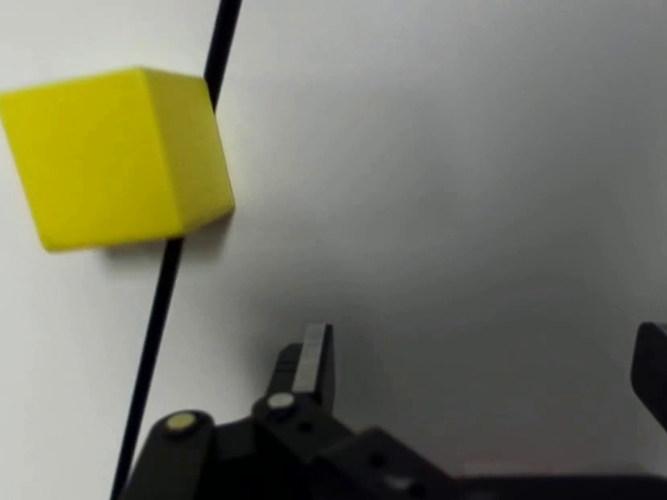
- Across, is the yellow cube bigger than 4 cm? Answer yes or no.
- yes
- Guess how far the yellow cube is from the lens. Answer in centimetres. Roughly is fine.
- ~16 cm
